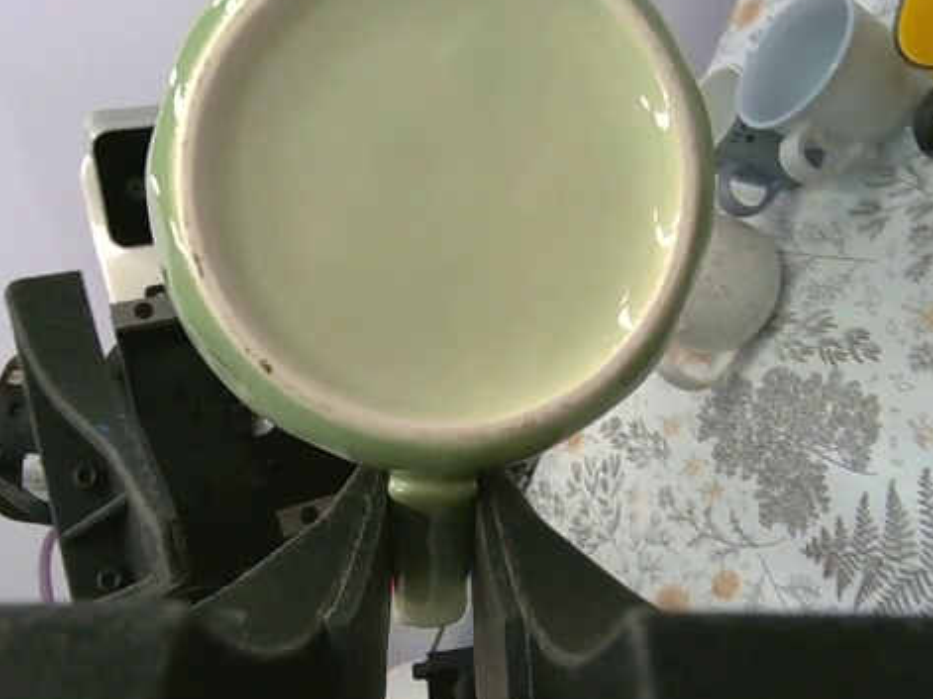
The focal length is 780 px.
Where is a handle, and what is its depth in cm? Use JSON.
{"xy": [928, 125], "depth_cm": 37.1}
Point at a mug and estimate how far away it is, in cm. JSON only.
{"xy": [430, 270], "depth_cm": 9.9}
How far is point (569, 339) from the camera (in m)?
0.102
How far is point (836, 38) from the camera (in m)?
0.445
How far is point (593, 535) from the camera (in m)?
0.661
